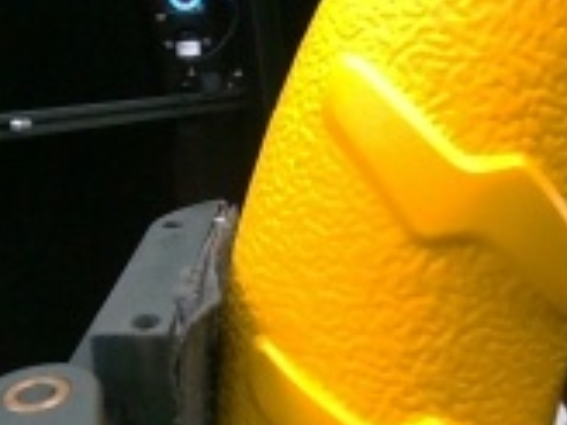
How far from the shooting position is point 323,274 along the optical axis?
7.3 cm

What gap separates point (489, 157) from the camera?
0.216 ft

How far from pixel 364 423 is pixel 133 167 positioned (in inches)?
52.73

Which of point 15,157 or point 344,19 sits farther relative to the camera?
point 15,157

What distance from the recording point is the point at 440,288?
6.9 centimetres

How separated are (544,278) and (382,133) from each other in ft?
0.07

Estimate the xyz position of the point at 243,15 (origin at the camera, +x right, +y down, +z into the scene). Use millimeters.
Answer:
(-73, -373, 1436)

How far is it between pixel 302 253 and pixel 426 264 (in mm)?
13

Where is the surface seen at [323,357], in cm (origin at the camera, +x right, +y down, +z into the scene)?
(0.4, 1.4, 7.4)

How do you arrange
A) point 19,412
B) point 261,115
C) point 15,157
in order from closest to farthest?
point 19,412, point 15,157, point 261,115

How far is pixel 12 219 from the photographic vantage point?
4.000ft

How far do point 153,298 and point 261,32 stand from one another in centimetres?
139.5

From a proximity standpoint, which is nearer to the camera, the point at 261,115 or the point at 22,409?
the point at 22,409

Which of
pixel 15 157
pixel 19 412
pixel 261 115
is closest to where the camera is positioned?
pixel 19 412

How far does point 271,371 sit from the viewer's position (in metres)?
0.08

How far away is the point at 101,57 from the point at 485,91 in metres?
1.34

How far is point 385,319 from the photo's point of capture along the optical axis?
7.1cm

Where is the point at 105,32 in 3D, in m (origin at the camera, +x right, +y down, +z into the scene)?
(-0.309, -0.314, 1.336)

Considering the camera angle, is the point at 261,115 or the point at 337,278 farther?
the point at 261,115

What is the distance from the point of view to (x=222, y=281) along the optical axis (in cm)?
8.7

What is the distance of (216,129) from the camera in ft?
4.98

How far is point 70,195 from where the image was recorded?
4.229ft
